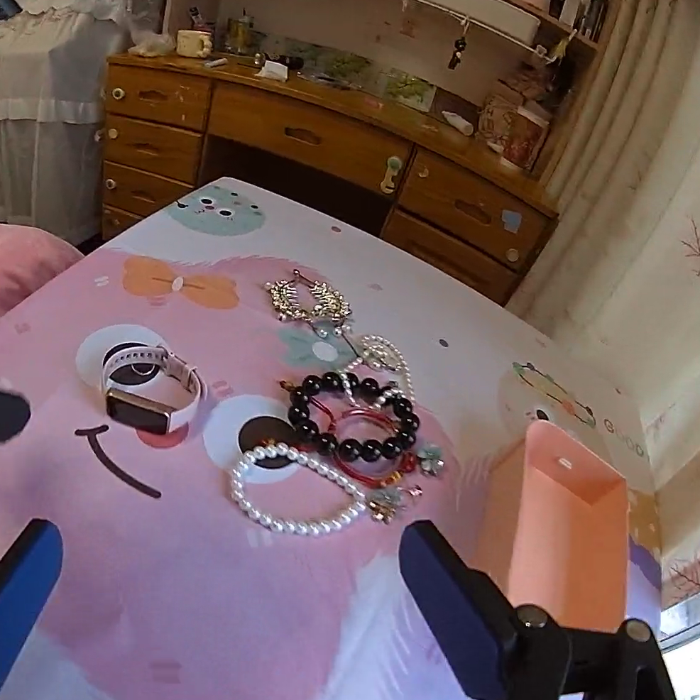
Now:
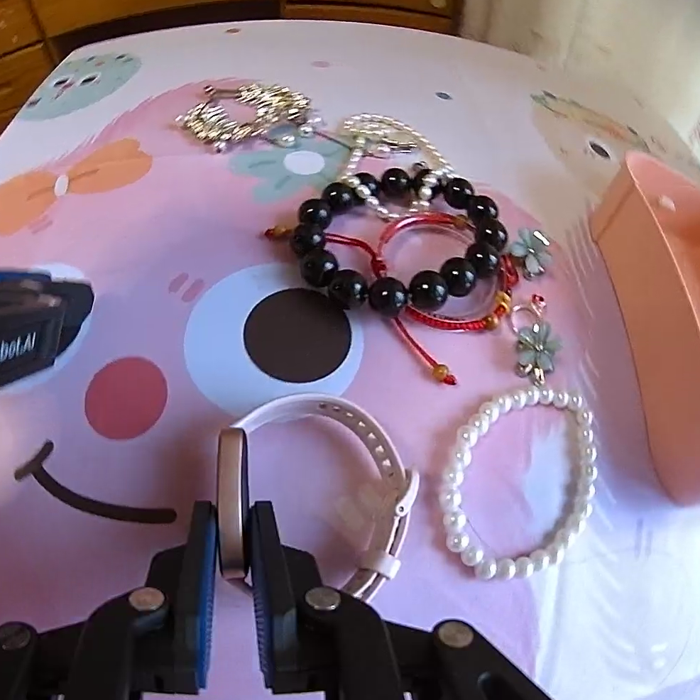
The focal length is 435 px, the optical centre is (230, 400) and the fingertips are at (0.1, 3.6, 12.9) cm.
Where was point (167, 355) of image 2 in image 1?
[195, 418]
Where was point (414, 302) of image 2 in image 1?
[339, 452]
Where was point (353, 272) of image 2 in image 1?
[315, 424]
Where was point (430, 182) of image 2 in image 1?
[387, 395]
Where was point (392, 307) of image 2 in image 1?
[326, 450]
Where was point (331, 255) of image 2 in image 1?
[308, 410]
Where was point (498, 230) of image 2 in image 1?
[410, 436]
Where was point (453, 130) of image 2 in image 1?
[432, 368]
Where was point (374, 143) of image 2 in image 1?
[373, 358]
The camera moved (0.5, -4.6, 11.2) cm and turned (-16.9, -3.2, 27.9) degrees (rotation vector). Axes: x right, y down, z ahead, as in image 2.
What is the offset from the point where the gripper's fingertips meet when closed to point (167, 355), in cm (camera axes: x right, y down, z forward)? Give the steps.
In image 1: (195, 418)
Lens distortion: small
With the camera's turn undone = (195, 418) rotated by (16.9, 3.2, -27.9) degrees = (199, 302)
Parallax in y = 302 − 355 = -53 px
Pixels from centre = 302 − 400 = -98 px
Depth = (focal length × move down − pixels from centre × move ahead) / parallax = (435 × (-4.6) − (-98) × 11.2) / (-53) = (-2001 − (-1097.6)) / (-53) = -903.4 / (-53) = 17.0 cm
Right of the camera = (x − centre x) × depth / focal length = (167 − 230) × 17.0 / 435 = -2.5 cm
Down from the camera = (y − centre y) × depth / focal length = (355 − 400) × 17.0 / 435 = -1.8 cm
Offset = (right, down, depth) − fingertips = (-2.5, -1.8, 17.0) − (0.1, 3.6, 12.9) = (-2.6, -5.4, 4.1) cm
Between the fingers? no
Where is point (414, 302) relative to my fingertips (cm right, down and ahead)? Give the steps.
In image 1: (339, 452)
Lens distortion: too large to triangulate
Depth ≈ 14.5 cm
Right of the camera ≈ 6.7 cm
Down from the camera ≈ -3.5 cm
Offset = (right, down, depth) − fingertips = (6.7, -3.5, 14.5) − (0.1, 3.6, 12.9) = (6.6, -7.1, 1.6) cm
Between the fingers? no
